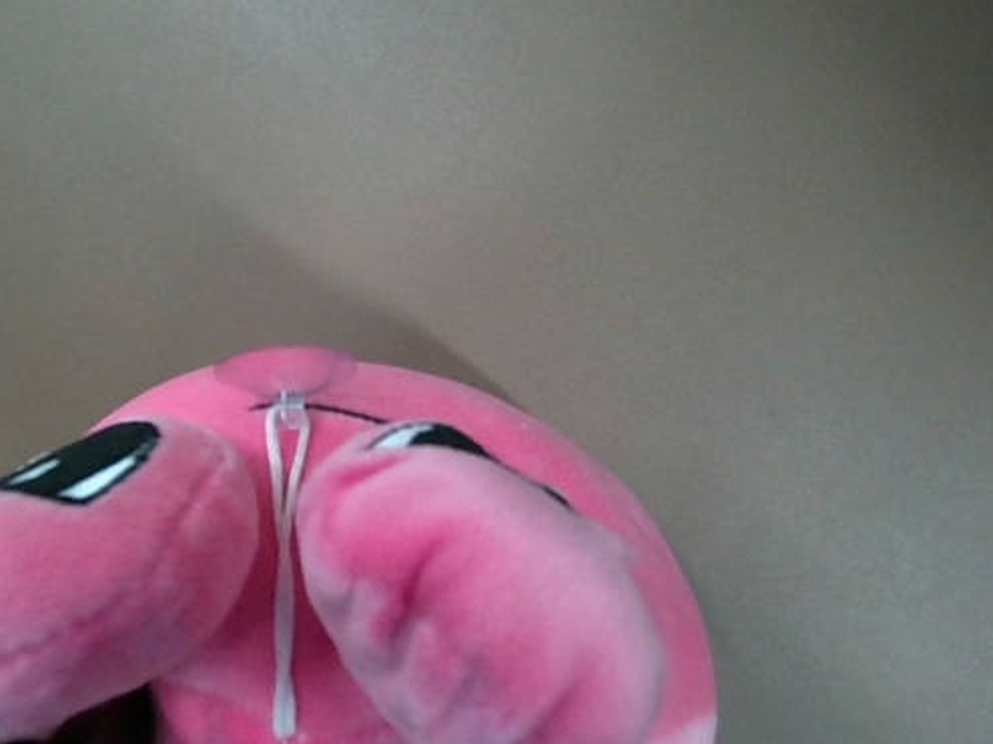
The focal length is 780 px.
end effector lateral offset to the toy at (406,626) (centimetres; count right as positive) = +1.4
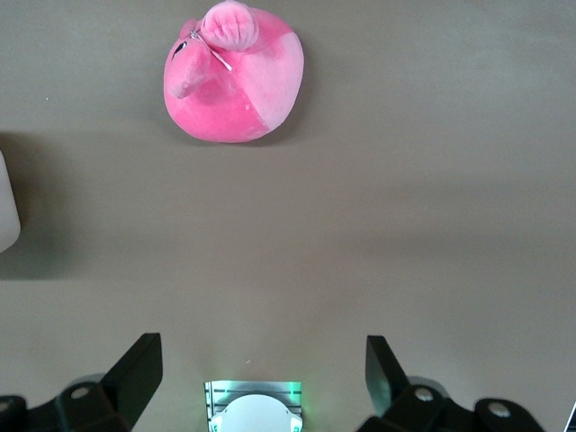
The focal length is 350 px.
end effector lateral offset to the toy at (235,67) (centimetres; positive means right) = -4.5
